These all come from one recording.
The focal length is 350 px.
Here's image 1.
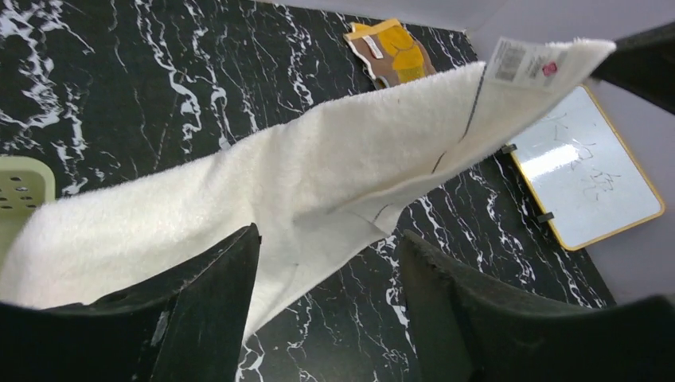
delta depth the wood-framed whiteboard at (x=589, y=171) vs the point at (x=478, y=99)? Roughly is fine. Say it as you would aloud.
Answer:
four hundred fifty-seven millimetres
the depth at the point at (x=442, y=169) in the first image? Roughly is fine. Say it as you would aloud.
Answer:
two hundred eleven millimetres
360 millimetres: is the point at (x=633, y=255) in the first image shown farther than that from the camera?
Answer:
yes
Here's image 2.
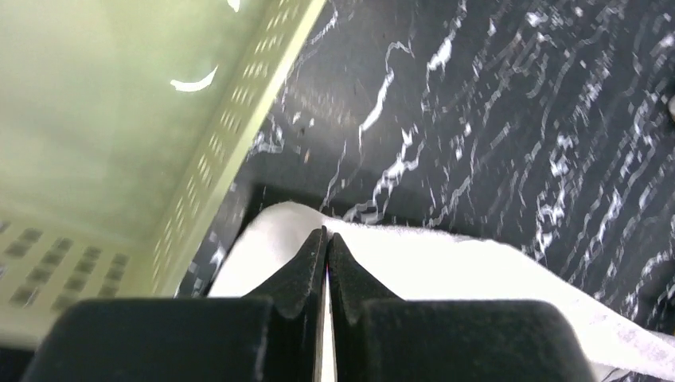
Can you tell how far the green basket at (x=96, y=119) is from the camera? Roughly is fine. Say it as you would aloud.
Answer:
one hundred ninety-four millimetres
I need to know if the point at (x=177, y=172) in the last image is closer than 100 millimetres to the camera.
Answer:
no
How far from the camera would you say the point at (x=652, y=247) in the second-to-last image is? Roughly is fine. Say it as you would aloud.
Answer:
six hundred sixty-four millimetres
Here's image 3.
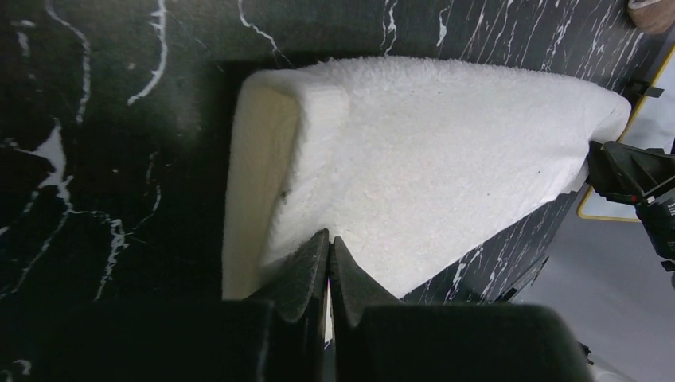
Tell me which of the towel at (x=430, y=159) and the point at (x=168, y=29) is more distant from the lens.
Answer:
the towel at (x=430, y=159)
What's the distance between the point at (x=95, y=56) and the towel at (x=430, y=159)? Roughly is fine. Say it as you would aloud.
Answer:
one hundred forty-three millimetres
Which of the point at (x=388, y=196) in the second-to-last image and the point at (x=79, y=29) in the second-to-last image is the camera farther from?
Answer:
the point at (x=388, y=196) in the second-to-last image
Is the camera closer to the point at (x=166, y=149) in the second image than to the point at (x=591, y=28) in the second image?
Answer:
yes
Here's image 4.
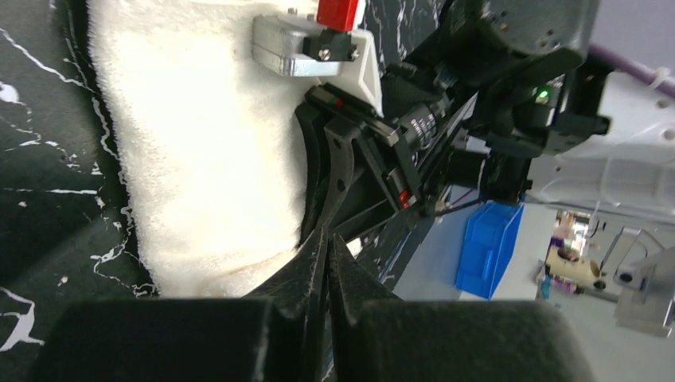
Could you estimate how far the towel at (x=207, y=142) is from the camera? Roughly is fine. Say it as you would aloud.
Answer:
one hundred eighty-one millimetres
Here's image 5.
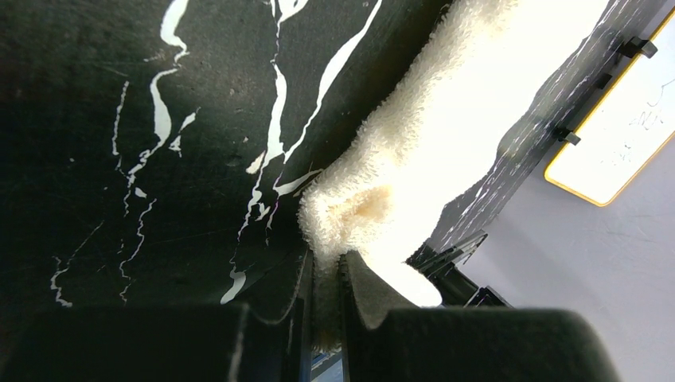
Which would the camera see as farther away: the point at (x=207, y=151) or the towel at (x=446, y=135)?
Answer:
the towel at (x=446, y=135)
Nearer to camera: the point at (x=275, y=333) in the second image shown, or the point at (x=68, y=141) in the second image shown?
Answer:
the point at (x=275, y=333) in the second image shown
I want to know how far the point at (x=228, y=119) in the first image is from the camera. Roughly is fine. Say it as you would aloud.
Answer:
four hundred thirty-three millimetres
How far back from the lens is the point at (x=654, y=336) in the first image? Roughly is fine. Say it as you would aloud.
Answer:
thirty-four millimetres
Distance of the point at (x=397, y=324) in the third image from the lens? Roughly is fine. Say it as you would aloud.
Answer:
thirty-two millimetres
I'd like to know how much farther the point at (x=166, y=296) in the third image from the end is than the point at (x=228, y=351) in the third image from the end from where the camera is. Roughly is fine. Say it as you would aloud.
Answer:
seventy-eight millimetres
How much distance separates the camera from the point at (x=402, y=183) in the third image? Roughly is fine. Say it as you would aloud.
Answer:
one hundred sixty-eight millimetres
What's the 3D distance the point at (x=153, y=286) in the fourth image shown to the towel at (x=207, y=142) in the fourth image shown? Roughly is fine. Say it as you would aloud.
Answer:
eighty-five millimetres
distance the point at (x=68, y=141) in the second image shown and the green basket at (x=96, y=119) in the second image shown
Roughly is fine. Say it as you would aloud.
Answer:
nineteen millimetres
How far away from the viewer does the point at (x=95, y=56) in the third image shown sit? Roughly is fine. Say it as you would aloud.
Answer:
sixty-nine millimetres
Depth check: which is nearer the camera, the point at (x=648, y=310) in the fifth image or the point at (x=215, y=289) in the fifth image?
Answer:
the point at (x=215, y=289) in the fifth image
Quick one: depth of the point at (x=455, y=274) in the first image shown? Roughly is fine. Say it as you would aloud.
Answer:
ninety-two millimetres
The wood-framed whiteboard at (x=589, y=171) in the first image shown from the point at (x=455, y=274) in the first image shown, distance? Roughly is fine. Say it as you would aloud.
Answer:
seven hundred thirty-six millimetres
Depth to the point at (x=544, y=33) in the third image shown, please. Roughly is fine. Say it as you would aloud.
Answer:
two hundred seventeen millimetres
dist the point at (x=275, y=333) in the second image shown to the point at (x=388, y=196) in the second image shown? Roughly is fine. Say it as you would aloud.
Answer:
two hundred fifty millimetres
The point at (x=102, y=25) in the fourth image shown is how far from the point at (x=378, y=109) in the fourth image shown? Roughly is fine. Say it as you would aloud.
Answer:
one hundred thirty-nine millimetres
